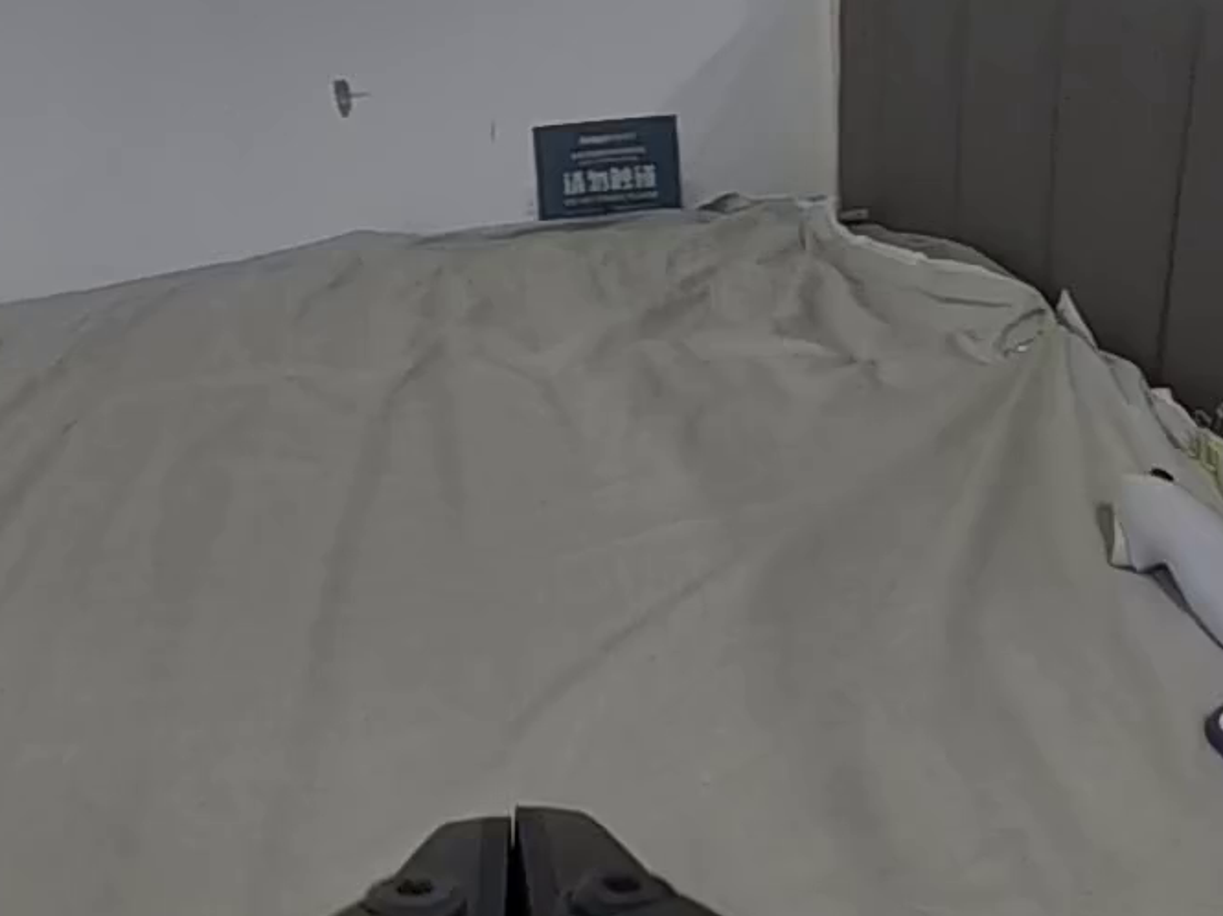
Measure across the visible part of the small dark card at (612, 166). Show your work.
Real span ≈ 17.2 cm
Opposite edges: (537, 171), (676, 163)
Span in the image = √((676 − 537)² + (171 − 163)²) = 139 px
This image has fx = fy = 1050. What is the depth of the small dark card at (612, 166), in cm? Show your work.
Distance = focal length × real span ÷ span in the image = 1050 × 17.2 ÷ 139 = 129.9 cm
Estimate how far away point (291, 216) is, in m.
1.229
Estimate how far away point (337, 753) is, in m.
0.422
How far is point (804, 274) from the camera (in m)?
0.901
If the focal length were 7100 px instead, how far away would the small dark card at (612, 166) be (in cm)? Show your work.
Distance = focal length × real span ÷ span in the image = 7100 × 17.2 ÷ 139 = 878.6 cm
